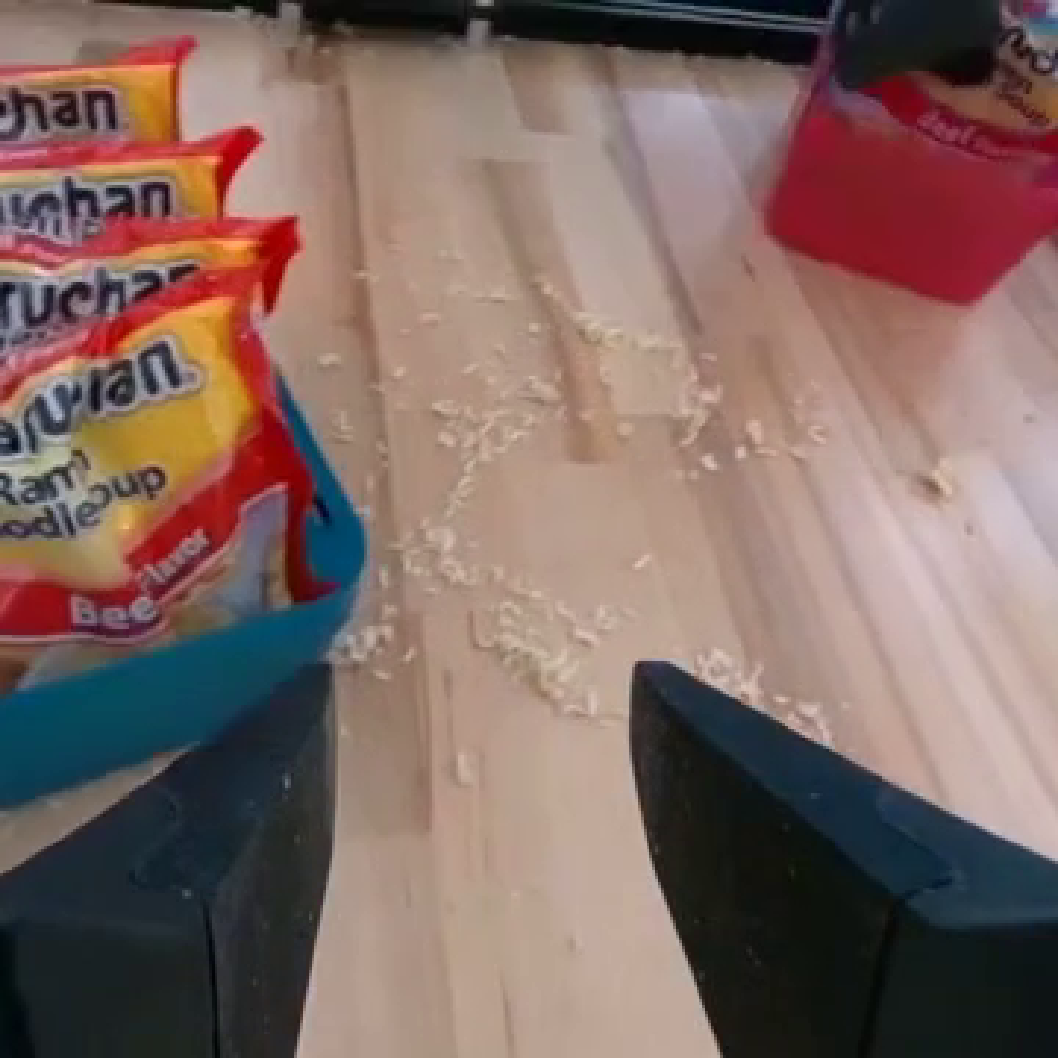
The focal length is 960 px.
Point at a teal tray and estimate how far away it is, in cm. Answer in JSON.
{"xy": [74, 730], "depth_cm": 22.8}
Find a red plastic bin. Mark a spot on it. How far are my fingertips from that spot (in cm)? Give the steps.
Where the fingertips would meet: at (495, 695), depth: about 10.9 cm
Red plastic bin: at (924, 216), depth: about 42.7 cm
Ahead = object depth - fingertip depth = 42.7 - 10.9 = 31.8 cm
Right of the fingertips: about 22.4 cm
Down from the fingertips: about -16.1 cm
Total distance = sqrt(ahead^2 + right^2 + down^2) = sqrt(31.8^2 + 22.4^2 + (-16.1)^2) = 42.1 cm
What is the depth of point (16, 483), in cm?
20.0
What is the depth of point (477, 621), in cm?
30.9
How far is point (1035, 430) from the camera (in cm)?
40.9
